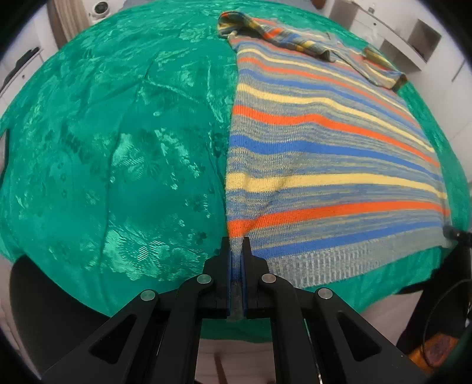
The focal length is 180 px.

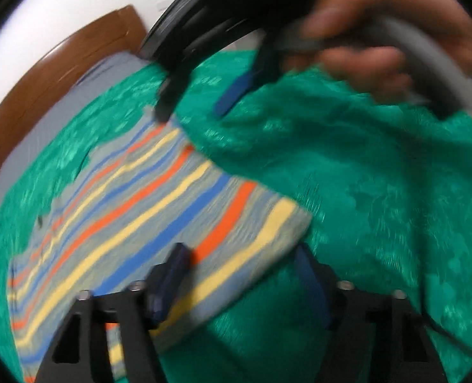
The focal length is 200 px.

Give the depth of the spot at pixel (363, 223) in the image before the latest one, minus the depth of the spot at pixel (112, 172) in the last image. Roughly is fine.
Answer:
-58 mm.
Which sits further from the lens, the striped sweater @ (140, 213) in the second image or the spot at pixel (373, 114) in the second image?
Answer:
The spot at pixel (373, 114) in the second image.
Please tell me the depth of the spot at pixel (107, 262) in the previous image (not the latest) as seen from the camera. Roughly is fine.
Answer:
Roughly 89 mm.
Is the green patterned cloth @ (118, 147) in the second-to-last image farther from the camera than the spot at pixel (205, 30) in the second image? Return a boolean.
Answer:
True
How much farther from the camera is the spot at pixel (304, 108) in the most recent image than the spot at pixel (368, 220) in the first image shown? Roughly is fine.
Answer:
68 mm.
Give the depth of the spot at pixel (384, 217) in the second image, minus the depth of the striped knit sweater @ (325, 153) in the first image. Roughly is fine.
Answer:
-27 mm.
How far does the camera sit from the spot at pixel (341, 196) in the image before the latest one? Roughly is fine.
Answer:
Roughly 112 mm.
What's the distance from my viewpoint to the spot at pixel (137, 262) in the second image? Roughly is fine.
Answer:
Roughly 108 mm.
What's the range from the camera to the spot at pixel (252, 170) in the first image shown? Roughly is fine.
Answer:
Roughly 113 mm.
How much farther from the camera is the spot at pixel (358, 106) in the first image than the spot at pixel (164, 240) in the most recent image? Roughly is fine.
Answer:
29 mm.
